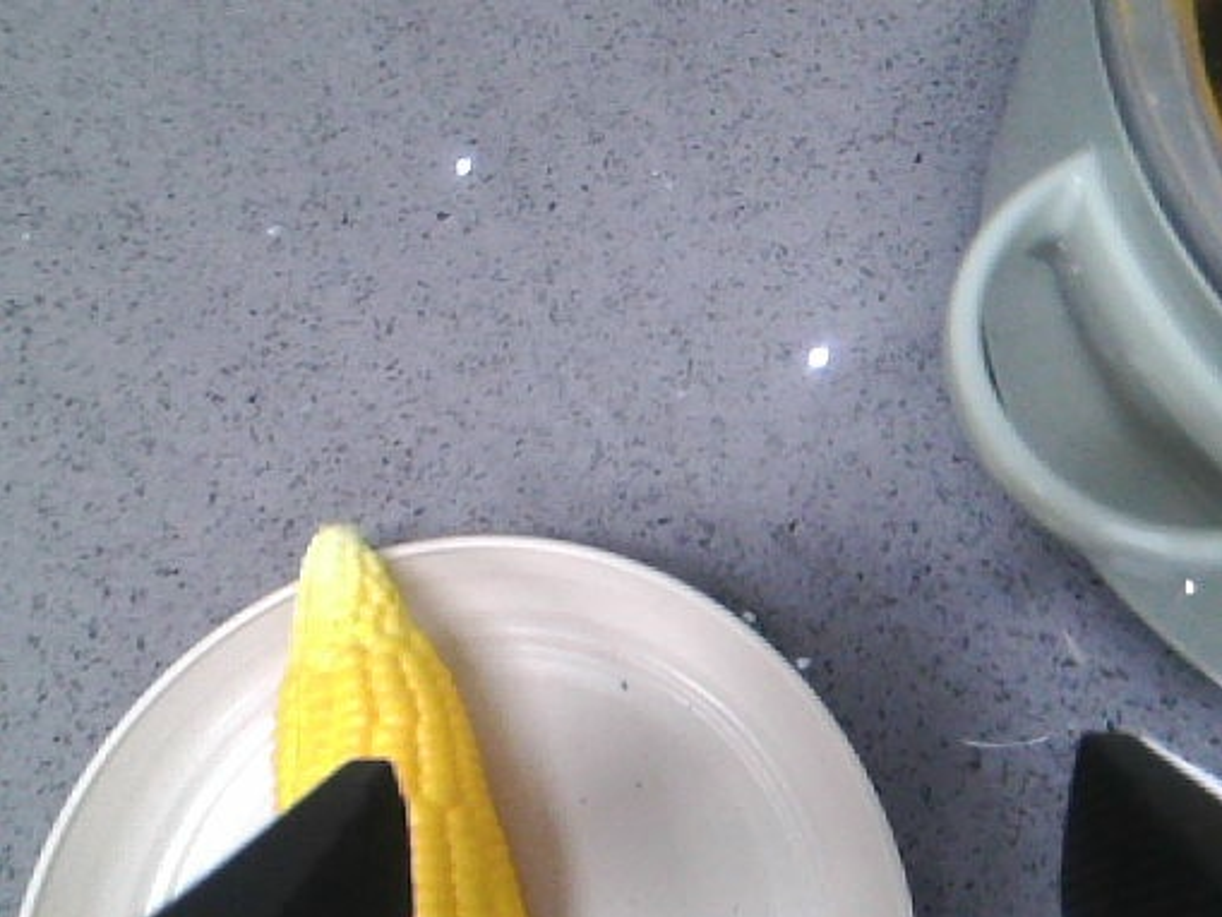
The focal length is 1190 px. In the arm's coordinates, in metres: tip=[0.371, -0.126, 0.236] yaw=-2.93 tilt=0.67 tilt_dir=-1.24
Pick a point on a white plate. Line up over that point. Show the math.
White plate: at (719, 889)
Spot straight below the gripper: (789, 846)
Gap right in the picture ≈ -0.016 m
Gap up in the picture ≈ -0.010 m
Picture right, in the arm's axes = (cos(yaw), sin(yaw)) = (cos(-2.93), sin(-2.93)) = (-0.978, -0.210)
Picture up, in the arm's axes = (-sin(yaw), cos(yaw)) = (0.210, -0.978)
Move = gap right * picture right + gap up * picture up = -0.016 * (-0.978, -0.210) + (-0.010) * (0.210, -0.978) = (0.014, 0.013) m
Goal = tip + move = (0.371, -0.126) + (0.014, 0.013) = (0.385, -0.113) m
Distance to move = sqrt(0.014^2 + 0.013^2) = 0.019 m
Lined up to begin with (within 0.02 m)? 0.019 < 0.02, so yes
